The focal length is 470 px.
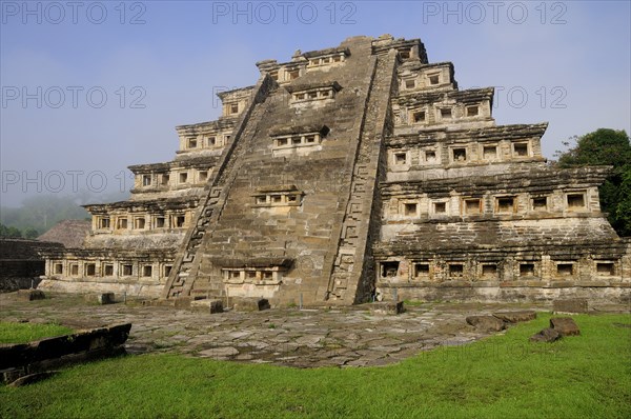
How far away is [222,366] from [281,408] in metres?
1.95

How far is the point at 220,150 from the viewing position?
2562cm

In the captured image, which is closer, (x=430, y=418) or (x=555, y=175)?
(x=430, y=418)

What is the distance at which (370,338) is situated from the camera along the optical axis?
8.85 metres

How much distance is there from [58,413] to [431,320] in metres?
8.36

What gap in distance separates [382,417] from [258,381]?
5.90 ft

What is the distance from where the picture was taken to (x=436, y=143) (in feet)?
63.0

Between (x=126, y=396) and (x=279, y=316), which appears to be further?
(x=279, y=316)

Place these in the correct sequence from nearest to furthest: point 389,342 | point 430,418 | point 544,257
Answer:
point 430,418
point 389,342
point 544,257

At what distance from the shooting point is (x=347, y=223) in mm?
16062

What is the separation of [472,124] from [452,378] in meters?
16.6

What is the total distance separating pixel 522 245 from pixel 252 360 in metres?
10.7

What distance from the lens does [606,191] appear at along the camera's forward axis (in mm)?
25922

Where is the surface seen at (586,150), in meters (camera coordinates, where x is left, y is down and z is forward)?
(-18.75, -4.11, 32.62)

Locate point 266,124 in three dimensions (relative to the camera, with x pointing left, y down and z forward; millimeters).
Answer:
(2349, -4067, 22641)

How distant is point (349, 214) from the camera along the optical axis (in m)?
16.4

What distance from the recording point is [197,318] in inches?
468

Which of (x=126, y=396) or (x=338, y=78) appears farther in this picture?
(x=338, y=78)

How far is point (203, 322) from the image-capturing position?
36.4 feet

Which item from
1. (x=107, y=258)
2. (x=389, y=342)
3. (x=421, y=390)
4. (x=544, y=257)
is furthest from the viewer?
(x=107, y=258)

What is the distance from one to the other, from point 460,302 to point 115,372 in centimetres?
1131

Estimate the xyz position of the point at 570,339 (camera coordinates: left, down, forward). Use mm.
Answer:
(-4376, 2229, 8086)

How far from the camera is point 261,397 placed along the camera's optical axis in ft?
16.9
